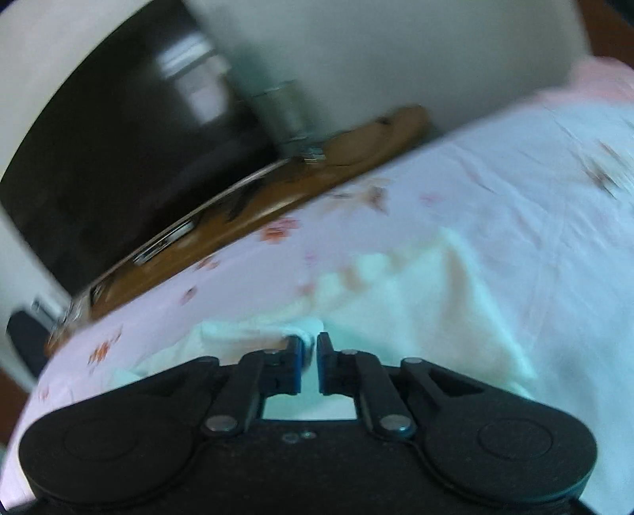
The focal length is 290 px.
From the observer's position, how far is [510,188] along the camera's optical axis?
26.0cm

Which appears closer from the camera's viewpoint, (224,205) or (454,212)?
(454,212)

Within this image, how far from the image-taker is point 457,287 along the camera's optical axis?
0.210 metres

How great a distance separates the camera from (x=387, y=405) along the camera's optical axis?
0.064m

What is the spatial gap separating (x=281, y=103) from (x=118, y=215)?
69.1 centimetres

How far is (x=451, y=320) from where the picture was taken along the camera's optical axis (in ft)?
0.628

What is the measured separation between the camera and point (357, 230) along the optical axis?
339 millimetres

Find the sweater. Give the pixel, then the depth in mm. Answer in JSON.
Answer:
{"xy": [416, 301], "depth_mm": 218}

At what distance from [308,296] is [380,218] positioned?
5.08 inches

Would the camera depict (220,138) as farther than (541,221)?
Yes

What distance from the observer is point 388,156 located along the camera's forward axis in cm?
70.2

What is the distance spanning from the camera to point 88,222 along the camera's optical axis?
878mm

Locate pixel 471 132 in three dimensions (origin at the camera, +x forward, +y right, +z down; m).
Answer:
(0.389, 0.260, -0.221)

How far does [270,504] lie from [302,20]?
1169mm

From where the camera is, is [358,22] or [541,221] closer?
[541,221]

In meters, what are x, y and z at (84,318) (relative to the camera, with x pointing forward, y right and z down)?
(1.035, -1.032, 0.225)

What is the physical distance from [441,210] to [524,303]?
0.496 feet

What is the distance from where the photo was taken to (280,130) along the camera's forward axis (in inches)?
33.21
